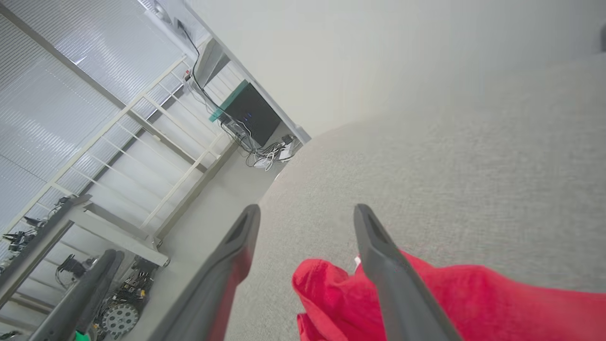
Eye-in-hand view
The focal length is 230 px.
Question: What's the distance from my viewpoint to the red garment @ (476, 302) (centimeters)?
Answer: Close to 11.5 centimeters.

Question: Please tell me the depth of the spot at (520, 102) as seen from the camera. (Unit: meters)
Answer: 0.224 meters.

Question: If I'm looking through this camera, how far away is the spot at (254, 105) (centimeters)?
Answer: Around 200.0 centimeters.

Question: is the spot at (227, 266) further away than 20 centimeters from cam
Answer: No.

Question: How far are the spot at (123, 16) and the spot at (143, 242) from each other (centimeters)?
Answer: Roughly 219.3 centimeters in a straight line.

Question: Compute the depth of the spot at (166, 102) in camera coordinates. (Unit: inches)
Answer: Depth: 96.8 inches.

